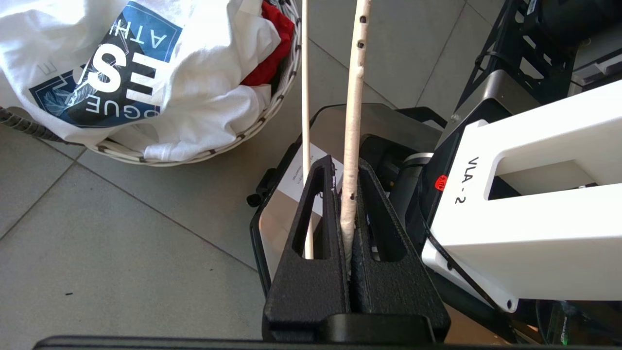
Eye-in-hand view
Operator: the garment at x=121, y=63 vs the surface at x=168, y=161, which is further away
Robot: The surface at x=168, y=161.
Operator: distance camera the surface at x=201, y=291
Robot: 66.2 cm.
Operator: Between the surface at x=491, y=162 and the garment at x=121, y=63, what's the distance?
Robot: 39.1 cm.
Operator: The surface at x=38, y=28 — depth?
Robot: 29.7 cm.
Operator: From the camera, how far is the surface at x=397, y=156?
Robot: 61.2 cm.
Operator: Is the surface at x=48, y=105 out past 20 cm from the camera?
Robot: Yes.
